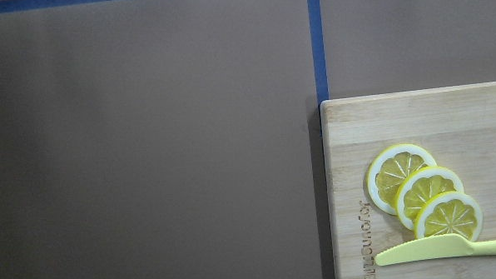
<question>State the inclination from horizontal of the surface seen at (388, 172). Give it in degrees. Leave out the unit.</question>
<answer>3</answer>
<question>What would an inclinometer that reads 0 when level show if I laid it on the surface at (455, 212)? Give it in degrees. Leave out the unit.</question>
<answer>9</answer>
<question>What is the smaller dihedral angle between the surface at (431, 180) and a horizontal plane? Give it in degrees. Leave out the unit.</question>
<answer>8</answer>
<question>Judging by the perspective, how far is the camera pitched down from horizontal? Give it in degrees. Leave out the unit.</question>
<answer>81</answer>
